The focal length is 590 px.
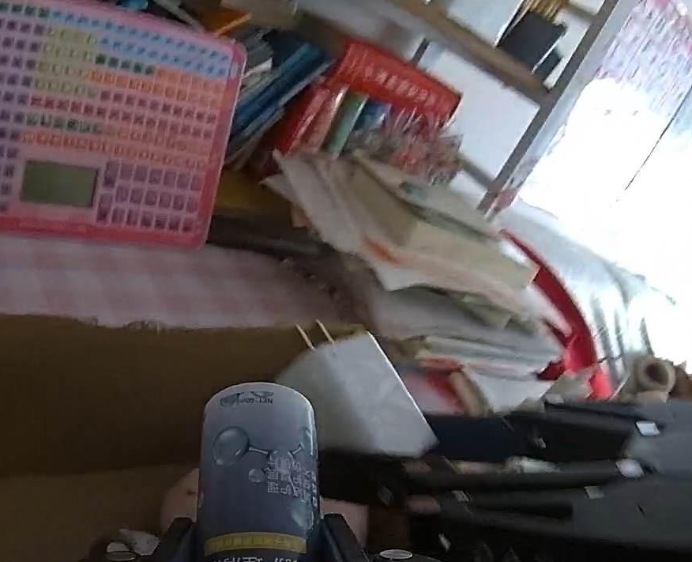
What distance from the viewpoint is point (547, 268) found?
43.55 inches

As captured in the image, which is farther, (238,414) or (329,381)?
(329,381)

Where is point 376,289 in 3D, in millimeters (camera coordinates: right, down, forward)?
(30, 8, 589)

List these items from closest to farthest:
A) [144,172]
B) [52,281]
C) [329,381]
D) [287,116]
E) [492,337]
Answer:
[329,381], [52,281], [144,172], [492,337], [287,116]

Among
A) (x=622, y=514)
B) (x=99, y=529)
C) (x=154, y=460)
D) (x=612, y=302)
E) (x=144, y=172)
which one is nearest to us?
(x=622, y=514)

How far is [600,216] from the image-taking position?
1.60 meters

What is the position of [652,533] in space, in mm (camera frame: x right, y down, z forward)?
(68, 50, 107)

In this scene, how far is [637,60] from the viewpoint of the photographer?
1277 millimetres

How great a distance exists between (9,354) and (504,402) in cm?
51.6

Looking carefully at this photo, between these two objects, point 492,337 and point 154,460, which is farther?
point 492,337

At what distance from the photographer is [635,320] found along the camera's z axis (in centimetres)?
162.8

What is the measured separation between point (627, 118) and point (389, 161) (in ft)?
3.24

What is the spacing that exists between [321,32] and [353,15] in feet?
0.54

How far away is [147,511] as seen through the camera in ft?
1.01

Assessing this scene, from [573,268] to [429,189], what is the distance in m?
0.74

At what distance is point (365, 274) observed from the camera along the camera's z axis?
1.939 feet

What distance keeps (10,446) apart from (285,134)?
51.5 cm

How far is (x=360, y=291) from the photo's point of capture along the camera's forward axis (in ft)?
1.98

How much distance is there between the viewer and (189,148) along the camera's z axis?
555 millimetres

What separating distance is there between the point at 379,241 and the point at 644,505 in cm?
48.2

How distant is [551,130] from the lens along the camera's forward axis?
78.6 centimetres

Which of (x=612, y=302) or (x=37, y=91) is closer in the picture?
(x=37, y=91)

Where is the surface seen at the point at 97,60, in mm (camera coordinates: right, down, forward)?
(-212, -207, 472)
